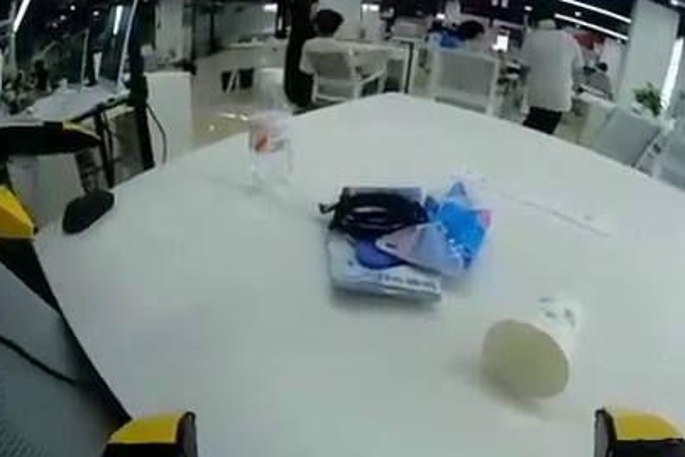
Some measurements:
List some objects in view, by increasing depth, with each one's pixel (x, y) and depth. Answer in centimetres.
- white paper cup: [530, 357], 25.2 cm
- blue plastic packet: [455, 232], 39.8 cm
- black coiled cable: [362, 215], 43.1 cm
- gray mesh chair: [626, 137], 132.2 cm
- gray mesh chair: [462, 78], 231.0 cm
- green potted plant: [648, 97], 256.5 cm
- gray mesh chair: [339, 77], 279.3 cm

